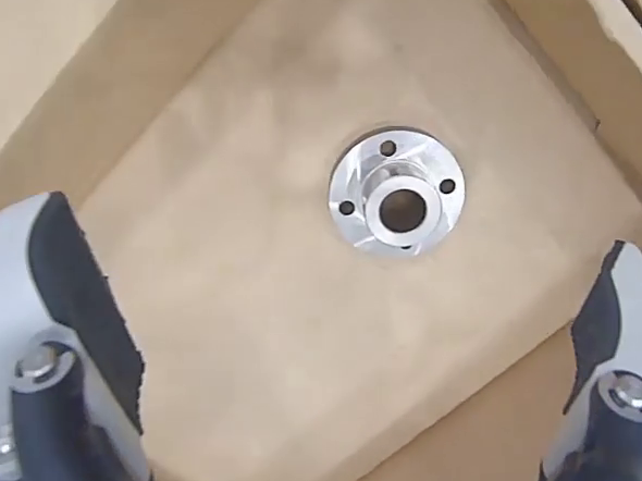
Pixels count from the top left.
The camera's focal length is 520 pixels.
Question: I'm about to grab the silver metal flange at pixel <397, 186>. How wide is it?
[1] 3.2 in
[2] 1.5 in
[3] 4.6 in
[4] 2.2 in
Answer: [4] 2.2 in

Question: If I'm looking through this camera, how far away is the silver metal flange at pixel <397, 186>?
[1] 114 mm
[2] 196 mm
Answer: [2] 196 mm

